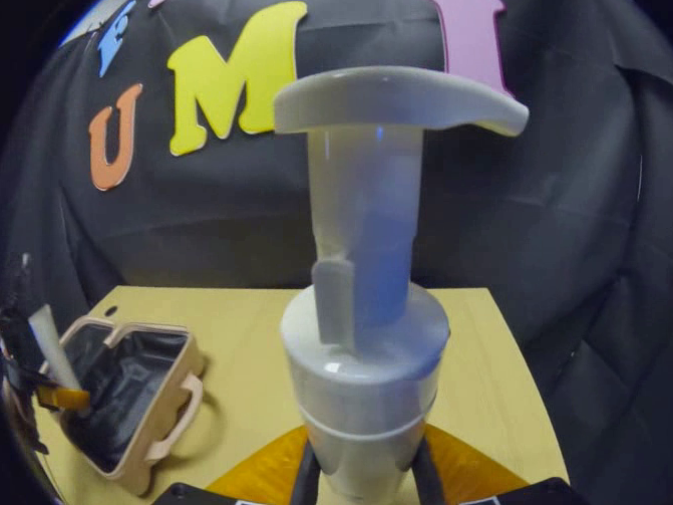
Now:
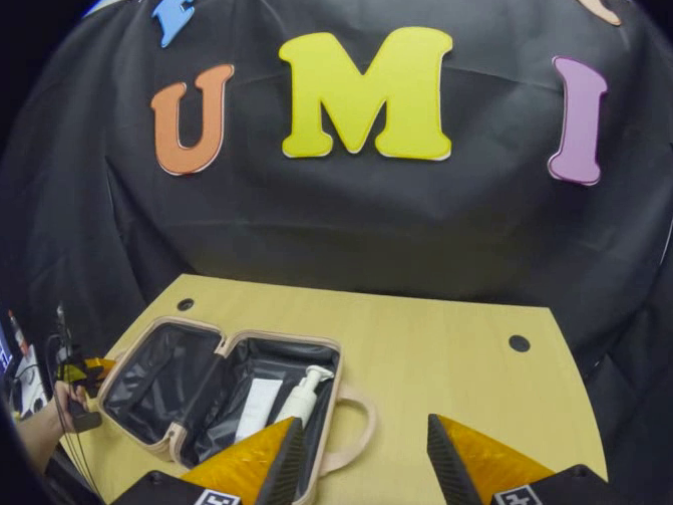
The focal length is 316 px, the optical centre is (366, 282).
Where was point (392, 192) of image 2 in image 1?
[264, 170]
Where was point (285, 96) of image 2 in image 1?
[170, 101]
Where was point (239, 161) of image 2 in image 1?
[143, 167]
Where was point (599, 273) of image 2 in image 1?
[540, 234]
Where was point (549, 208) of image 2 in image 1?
[453, 158]
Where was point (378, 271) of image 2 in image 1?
[272, 260]
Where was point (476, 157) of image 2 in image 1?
hidden
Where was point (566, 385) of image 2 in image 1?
[492, 378]
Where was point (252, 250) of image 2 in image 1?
[163, 253]
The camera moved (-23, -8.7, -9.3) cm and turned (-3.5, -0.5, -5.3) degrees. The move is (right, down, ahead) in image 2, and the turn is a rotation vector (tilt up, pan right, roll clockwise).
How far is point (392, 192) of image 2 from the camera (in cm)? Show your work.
Match in image 1: (264, 170)
Lens distortion: too large to triangulate
Depth by eye ≈ 65.1 cm
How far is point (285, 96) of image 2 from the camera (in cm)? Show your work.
Match in image 1: (170, 101)
Lens distortion: too large to triangulate
Depth by eye ≈ 57.9 cm
